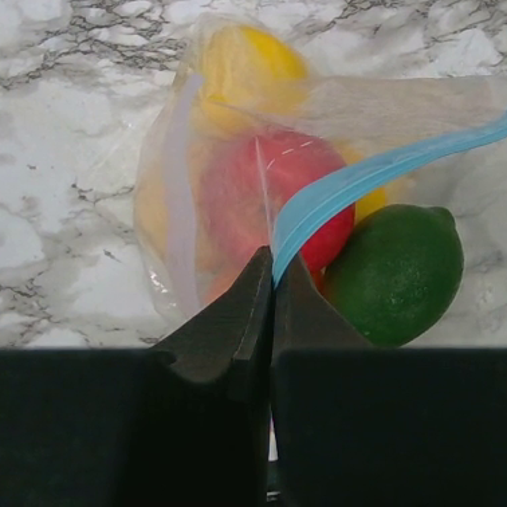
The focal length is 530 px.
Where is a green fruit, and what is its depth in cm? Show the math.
Position in the image: (396, 275)
Edge pixels: (358, 225), (443, 310)
Apparent size = √((443 − 358)² + (310 − 225)²) = 120 px
Real size ≈ 5.9 cm
Depth = focal length × real size ÷ apparent size = 530 × 5.9 ÷ 120 = 26.1 cm
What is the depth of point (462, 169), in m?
0.37
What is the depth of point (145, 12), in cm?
36.9
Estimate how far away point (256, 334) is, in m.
0.09
